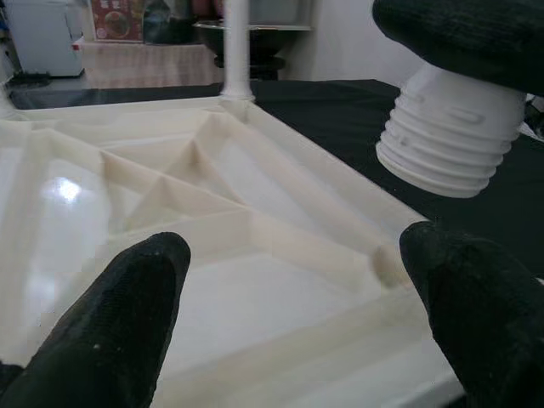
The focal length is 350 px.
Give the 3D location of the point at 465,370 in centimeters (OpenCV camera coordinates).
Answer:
(4.0, 3.5, 7.3)

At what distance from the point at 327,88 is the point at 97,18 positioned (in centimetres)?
72.6

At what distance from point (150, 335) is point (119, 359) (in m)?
0.011

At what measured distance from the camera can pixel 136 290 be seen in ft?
0.237

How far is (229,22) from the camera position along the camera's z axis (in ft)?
1.696

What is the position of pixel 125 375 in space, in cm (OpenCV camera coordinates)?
(-2.6, 3.0, 6.2)

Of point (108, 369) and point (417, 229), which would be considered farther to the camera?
point (417, 229)

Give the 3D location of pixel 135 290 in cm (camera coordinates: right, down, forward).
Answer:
(-2.8, 1.8, 7.2)

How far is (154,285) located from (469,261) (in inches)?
2.66

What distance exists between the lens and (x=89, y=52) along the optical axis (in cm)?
106.6

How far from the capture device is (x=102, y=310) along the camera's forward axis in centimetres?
6.5

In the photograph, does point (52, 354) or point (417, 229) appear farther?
point (417, 229)

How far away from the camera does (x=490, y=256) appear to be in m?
0.072

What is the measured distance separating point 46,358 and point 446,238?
0.083 m

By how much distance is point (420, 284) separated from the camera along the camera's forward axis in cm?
8.9

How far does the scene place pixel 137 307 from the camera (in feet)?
0.229

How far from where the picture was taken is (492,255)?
7.2 cm

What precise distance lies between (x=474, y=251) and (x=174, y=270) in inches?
2.68

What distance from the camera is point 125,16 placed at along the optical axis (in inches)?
41.13
